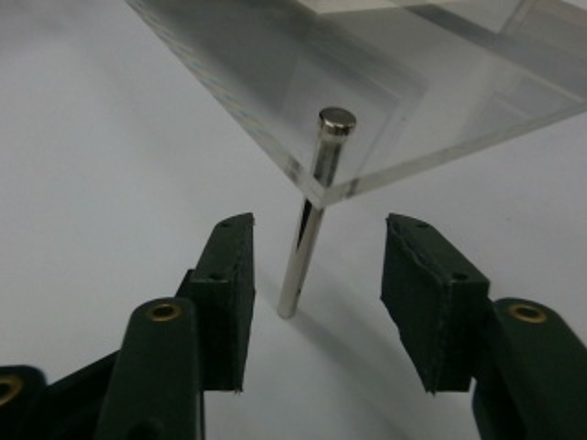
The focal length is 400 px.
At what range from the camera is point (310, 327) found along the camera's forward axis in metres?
0.15

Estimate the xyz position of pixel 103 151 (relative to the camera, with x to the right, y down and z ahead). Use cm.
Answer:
(-9.3, -3.4, 19.2)

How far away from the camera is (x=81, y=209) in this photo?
0.17m

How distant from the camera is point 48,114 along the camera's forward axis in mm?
206

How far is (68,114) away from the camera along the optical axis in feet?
0.68

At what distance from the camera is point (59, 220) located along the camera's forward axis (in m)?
0.16

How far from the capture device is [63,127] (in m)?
0.20

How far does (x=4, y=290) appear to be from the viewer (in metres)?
0.14

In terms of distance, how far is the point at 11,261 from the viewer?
150 mm

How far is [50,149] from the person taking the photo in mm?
189
